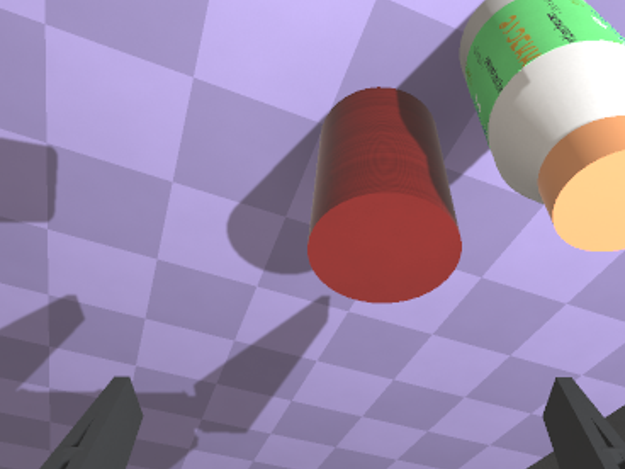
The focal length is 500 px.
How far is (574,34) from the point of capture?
12.4 centimetres

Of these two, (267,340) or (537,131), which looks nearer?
(537,131)

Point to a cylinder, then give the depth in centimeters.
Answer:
(382, 201), 14.4 centimeters

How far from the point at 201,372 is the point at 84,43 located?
222 millimetres

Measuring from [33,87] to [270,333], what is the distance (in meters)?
0.18

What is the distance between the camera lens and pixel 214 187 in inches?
9.11

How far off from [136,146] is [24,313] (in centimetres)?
15.4

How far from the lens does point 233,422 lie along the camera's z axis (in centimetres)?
38.2

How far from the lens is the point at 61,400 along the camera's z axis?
375 mm

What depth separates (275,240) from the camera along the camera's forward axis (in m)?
0.25

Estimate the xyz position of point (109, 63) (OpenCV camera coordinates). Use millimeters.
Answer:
(-78, -65, 195)

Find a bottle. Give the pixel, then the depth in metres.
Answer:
(574, 116), 0.111 metres

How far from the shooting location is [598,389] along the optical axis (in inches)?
12.68

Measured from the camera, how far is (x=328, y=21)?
0.18 meters

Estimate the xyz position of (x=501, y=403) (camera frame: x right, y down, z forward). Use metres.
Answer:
(0.133, 0.118, 0.341)

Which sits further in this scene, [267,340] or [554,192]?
[267,340]

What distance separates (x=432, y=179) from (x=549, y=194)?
4.6 centimetres

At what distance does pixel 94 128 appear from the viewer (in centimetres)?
21.5
